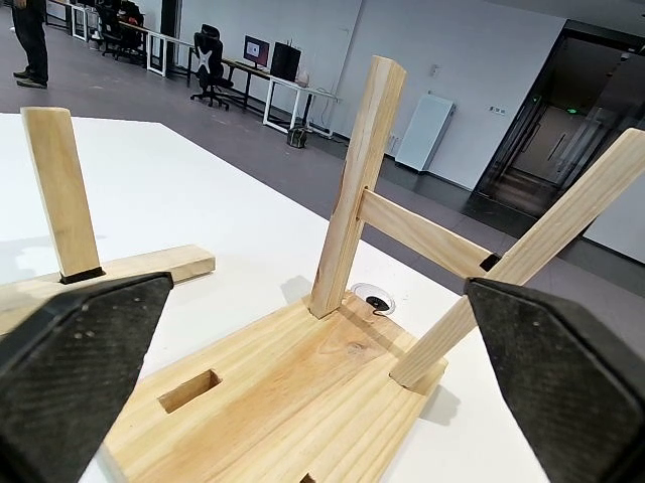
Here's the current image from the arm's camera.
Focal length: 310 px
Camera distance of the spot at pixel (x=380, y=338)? Around 288 mm
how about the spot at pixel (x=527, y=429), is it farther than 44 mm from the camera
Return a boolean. True
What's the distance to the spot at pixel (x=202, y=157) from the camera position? Around 630 mm
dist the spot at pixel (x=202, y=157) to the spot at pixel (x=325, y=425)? Around 592 mm
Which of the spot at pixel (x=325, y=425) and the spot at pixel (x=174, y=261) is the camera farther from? The spot at pixel (x=174, y=261)
